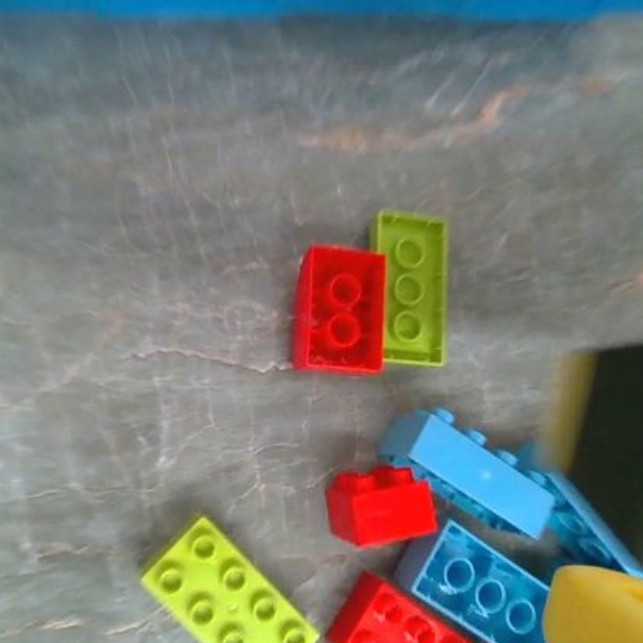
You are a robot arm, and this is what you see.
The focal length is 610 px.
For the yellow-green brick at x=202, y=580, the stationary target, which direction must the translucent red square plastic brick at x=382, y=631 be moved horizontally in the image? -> Left
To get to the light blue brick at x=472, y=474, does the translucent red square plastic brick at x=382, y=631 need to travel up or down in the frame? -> Up
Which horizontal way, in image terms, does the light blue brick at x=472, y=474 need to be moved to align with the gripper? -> Left
